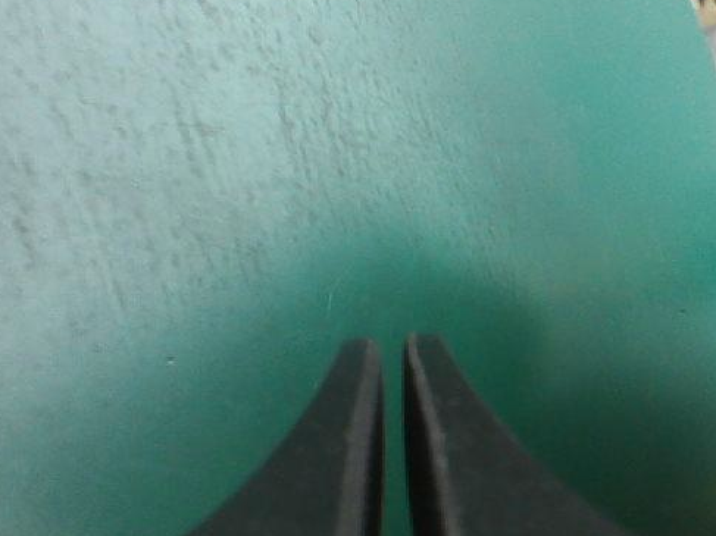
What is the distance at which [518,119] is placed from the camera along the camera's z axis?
0.438m

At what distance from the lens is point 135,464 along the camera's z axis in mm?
229

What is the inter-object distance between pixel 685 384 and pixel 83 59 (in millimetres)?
426

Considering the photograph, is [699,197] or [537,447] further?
[699,197]

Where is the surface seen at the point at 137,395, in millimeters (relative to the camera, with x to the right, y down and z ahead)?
(-68, 39, 234)

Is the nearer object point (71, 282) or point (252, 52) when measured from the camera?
point (71, 282)

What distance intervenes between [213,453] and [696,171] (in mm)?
524

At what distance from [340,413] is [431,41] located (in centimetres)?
33.7

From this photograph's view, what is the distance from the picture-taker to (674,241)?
1.790 feet

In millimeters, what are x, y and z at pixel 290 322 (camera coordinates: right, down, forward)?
(-26, 20, 281)

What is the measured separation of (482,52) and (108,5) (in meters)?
0.240

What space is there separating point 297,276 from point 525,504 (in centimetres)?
22.0

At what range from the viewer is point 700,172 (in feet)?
2.056

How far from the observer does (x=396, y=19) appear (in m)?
0.377

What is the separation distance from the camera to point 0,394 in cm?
20.8

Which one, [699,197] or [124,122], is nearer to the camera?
[124,122]

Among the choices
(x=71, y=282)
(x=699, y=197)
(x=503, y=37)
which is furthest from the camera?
(x=699, y=197)

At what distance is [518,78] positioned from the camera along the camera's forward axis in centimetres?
45.1

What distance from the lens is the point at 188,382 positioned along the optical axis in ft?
0.809

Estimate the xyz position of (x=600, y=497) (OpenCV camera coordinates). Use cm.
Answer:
(12.7, 11.9, 39.1)

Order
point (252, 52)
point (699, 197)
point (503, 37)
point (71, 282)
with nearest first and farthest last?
point (71, 282), point (252, 52), point (503, 37), point (699, 197)

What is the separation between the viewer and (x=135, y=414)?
23.2 cm

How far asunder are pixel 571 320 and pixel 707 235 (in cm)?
25.1
